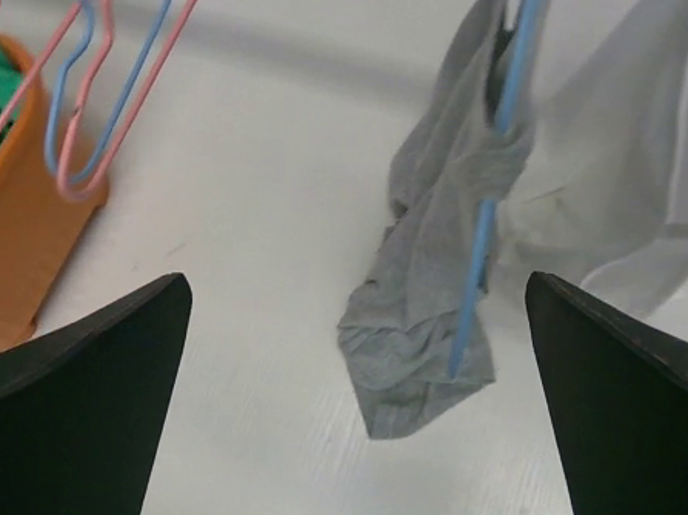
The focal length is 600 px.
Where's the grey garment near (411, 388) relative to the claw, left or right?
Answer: Right.
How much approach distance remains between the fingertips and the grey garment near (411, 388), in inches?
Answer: Approx. 4.8 in.
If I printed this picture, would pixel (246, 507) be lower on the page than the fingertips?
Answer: Yes.
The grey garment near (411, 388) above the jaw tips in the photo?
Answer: No.
